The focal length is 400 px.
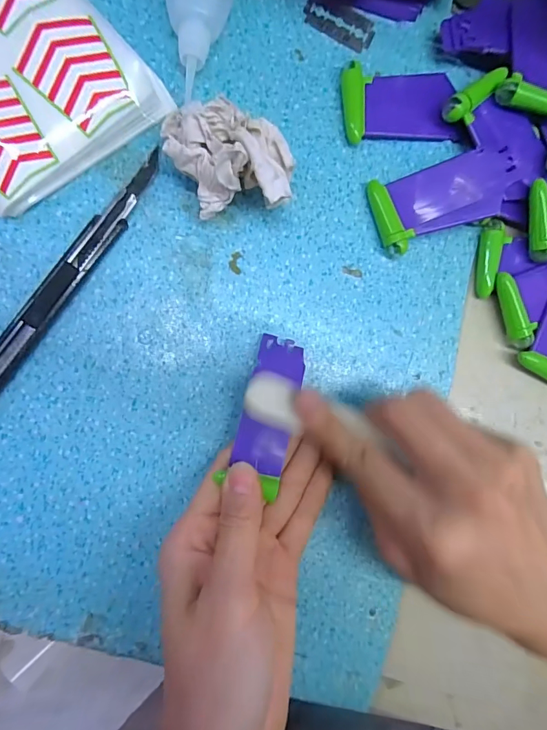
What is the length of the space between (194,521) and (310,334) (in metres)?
0.112

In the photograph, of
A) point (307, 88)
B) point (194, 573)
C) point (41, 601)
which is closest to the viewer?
point (194, 573)

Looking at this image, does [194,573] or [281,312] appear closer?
[194,573]

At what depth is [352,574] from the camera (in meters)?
0.226

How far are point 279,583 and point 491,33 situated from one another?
1.039 feet

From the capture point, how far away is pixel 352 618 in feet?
0.737

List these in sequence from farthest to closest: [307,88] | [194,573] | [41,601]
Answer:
[307,88] > [41,601] > [194,573]

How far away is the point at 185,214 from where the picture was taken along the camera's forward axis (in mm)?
216

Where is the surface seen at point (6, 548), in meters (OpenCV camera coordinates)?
(-0.132, 0.090, 0.199)

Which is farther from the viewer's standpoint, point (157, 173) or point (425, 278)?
point (425, 278)

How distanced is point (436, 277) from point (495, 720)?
0.830 feet

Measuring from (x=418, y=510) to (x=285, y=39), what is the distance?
0.256 m

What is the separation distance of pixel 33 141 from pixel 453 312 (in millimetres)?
240

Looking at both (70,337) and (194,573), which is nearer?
(194,573)

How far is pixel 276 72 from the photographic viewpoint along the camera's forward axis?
0.732 feet

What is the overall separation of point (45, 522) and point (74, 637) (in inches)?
2.30

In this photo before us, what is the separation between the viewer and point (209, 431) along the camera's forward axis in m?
0.217

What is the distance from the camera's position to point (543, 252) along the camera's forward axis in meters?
0.230

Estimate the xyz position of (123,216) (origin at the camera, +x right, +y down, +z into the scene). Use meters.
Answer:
(-0.078, -0.077, 0.205)

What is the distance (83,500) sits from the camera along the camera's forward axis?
20.6cm

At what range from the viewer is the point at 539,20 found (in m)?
0.226

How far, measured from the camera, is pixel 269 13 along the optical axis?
22.2cm

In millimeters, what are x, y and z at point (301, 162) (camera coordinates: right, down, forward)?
(16, -115, 225)
